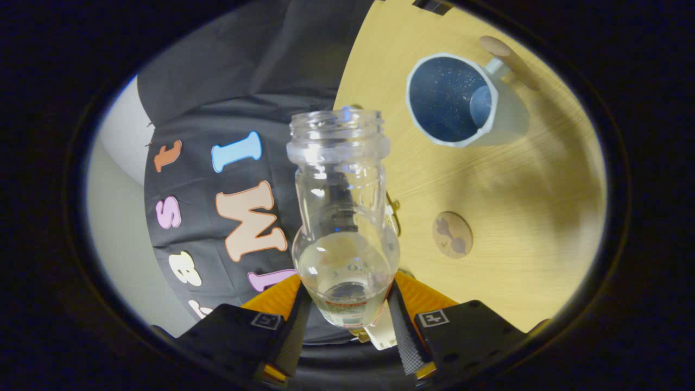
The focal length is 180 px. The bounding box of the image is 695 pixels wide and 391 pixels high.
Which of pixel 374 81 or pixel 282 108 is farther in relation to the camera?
pixel 282 108

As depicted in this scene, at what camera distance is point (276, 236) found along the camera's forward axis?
69.0 cm

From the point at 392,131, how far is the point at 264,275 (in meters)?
0.786

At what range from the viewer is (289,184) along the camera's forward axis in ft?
2.380

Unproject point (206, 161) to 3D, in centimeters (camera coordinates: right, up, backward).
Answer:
(-76.2, 24.5, -67.3)

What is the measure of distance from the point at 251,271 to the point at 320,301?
2.492ft

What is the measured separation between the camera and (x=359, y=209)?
7.6 cm

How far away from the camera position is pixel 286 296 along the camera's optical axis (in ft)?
0.296

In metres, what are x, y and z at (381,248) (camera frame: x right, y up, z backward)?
(0.015, -0.027, -0.086)

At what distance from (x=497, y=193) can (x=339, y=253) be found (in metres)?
0.216

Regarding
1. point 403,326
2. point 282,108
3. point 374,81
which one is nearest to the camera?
point 403,326

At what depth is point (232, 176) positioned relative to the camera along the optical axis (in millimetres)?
690

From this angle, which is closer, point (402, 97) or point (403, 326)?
point (403, 326)

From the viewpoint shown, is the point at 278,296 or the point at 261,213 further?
the point at 261,213

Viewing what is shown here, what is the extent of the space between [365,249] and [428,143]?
0.264 m

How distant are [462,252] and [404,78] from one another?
379mm

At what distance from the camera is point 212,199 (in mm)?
658

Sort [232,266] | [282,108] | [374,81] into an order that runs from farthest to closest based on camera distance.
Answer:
[282,108]
[232,266]
[374,81]

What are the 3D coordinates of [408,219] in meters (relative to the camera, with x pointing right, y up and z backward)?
(0.122, -0.041, -0.370)

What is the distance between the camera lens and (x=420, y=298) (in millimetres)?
86

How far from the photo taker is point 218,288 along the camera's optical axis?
0.605 meters

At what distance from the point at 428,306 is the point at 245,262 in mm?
807

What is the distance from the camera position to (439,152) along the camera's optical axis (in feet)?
0.824
